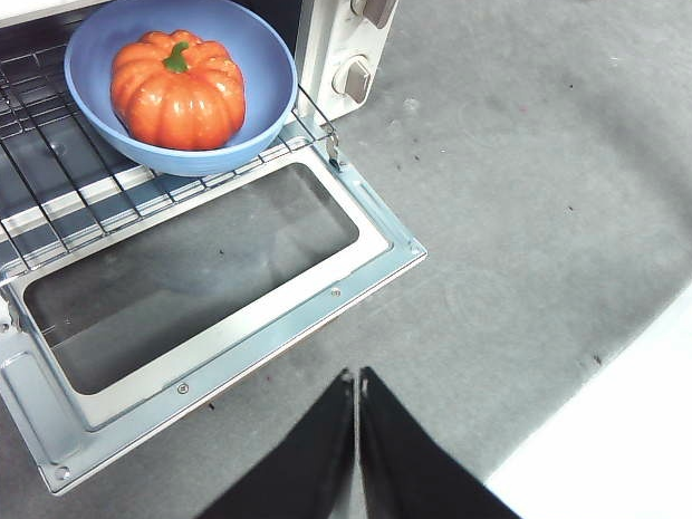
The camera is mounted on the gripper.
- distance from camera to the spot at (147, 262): 39.4 centimetres
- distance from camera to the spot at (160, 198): 38.3 centimetres
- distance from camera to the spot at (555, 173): 53.5 centimetres
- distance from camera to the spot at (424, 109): 53.9 centimetres
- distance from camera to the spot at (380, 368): 39.5 centimetres
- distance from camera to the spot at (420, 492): 7.0 centimetres
